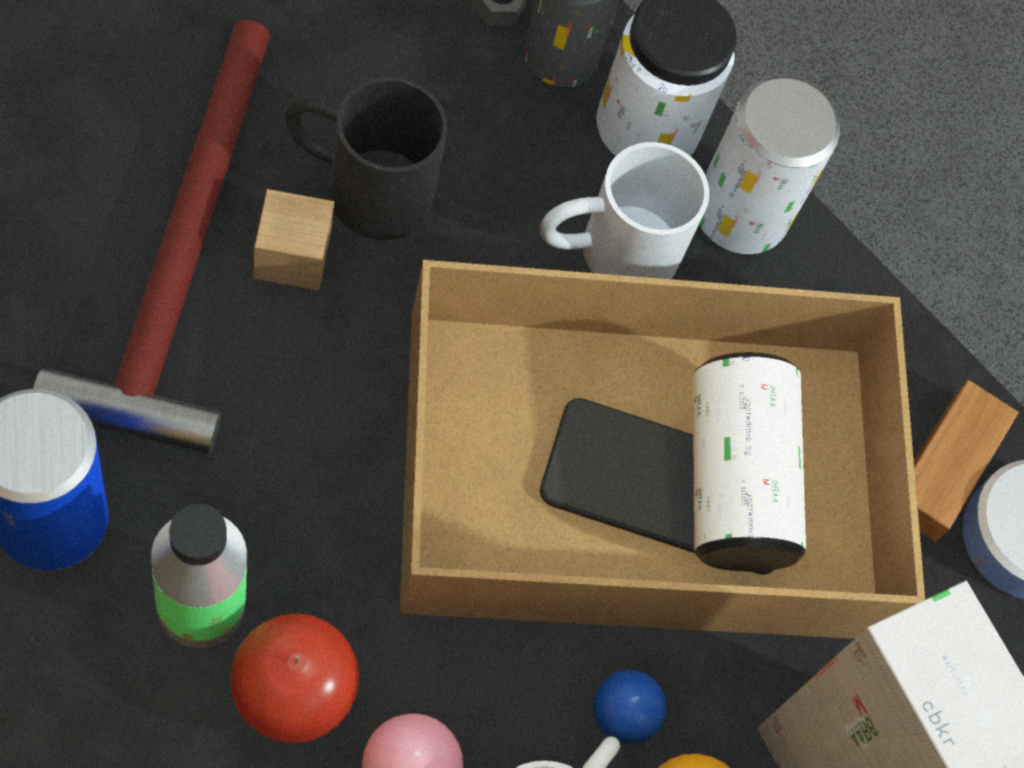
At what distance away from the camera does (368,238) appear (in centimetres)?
119.8

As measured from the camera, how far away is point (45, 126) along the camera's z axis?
3.931 ft

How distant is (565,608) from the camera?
1.084 m

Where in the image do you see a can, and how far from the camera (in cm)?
[748,463], 108.4 cm

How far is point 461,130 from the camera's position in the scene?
1242 mm

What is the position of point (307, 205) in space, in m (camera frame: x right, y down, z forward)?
(-0.129, -0.112, 1.153)

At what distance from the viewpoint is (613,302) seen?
1.151 metres

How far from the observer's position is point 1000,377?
2005 millimetres

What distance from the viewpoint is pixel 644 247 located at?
3.782ft

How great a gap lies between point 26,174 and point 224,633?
1.108ft

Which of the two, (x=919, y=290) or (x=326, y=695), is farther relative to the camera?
(x=919, y=290)

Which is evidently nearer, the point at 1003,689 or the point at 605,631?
the point at 1003,689

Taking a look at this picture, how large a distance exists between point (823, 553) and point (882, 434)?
8.3cm

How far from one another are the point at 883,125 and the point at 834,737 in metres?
1.252

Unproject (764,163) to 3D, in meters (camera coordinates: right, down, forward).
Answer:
(0.156, -0.136, 1.130)

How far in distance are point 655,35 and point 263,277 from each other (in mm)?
292

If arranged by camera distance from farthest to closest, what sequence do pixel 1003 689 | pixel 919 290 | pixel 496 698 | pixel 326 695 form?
pixel 919 290 → pixel 496 698 → pixel 326 695 → pixel 1003 689

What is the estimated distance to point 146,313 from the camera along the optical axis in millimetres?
1127
